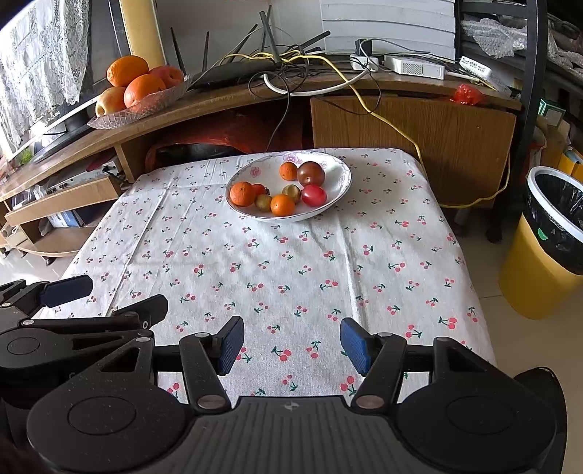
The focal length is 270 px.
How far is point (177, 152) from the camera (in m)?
0.53
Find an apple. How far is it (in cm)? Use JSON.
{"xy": [109, 103], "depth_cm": 36.5}
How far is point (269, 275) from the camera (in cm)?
30.0
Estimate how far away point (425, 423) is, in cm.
4.5
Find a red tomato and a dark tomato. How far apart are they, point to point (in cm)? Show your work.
Red tomato: pixel (313, 195), depth ≈ 34.6 cm
Dark tomato: pixel (310, 173), depth ≈ 36.7 cm
Offset across the image ≈ 3.7 cm
Depth offset = 36.7 - 34.6 = 2.1 cm
Distance = √(offset across the image² + depth offset²) = √(3.7² + 2.1²) = 4.3 cm
